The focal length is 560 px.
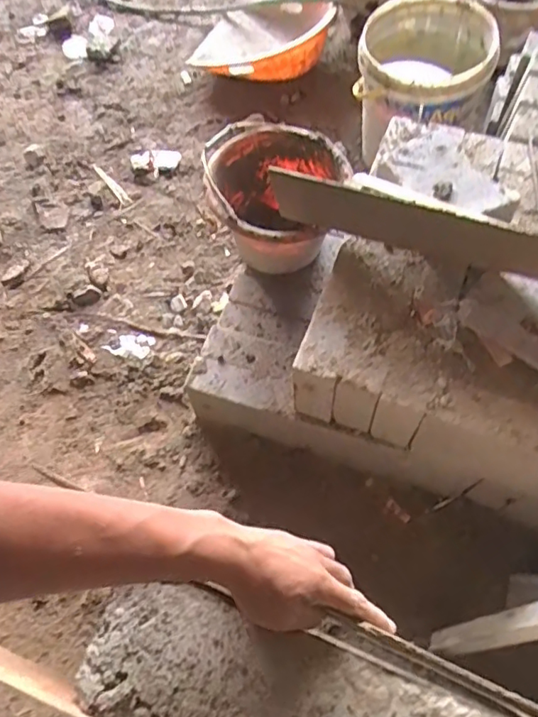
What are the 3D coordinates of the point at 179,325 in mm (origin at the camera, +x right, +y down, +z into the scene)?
(-227, -83, 1422)

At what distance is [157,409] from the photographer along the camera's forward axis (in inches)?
51.74

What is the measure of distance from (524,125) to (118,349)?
1009mm

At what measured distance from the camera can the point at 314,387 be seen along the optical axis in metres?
0.95

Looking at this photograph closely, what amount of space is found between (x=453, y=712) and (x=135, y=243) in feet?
4.40

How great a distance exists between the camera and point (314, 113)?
5.572 ft

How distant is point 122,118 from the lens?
5.741ft

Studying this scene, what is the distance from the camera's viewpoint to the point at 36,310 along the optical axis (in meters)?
1.45

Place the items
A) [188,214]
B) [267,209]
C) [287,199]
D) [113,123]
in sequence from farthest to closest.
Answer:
1. [113,123]
2. [188,214]
3. [267,209]
4. [287,199]

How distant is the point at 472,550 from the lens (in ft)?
3.79

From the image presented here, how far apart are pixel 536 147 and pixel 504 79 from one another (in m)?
0.55

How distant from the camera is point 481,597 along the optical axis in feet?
3.70

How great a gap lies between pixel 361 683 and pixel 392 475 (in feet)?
2.47

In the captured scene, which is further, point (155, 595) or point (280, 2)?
point (280, 2)

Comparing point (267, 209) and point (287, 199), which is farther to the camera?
point (267, 209)

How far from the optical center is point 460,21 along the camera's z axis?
4.413 ft

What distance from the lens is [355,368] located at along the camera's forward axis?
35.97 inches

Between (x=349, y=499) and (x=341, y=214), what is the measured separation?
609 millimetres

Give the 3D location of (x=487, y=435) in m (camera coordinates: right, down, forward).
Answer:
(0.339, 0.120, 0.875)

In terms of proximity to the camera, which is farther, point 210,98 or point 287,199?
point 210,98

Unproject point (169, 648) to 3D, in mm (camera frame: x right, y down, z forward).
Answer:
(-88, 255, 494)

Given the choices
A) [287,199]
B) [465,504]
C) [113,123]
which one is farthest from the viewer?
[113,123]

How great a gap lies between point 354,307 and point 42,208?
1.08m
